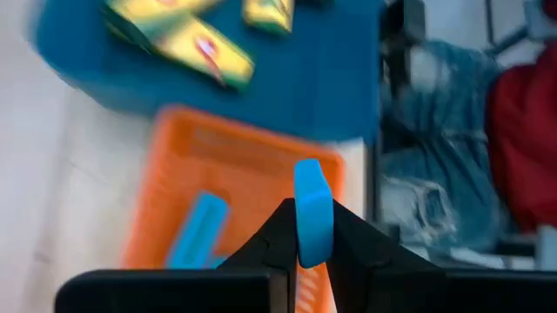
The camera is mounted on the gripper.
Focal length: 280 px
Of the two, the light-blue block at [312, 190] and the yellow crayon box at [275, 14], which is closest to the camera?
the light-blue block
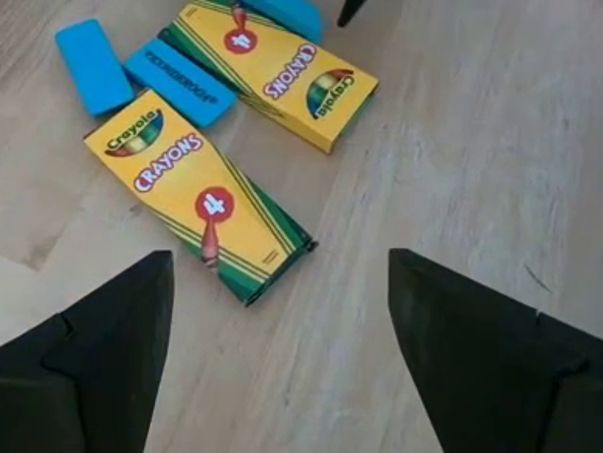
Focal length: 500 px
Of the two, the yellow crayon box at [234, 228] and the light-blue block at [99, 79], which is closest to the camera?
the yellow crayon box
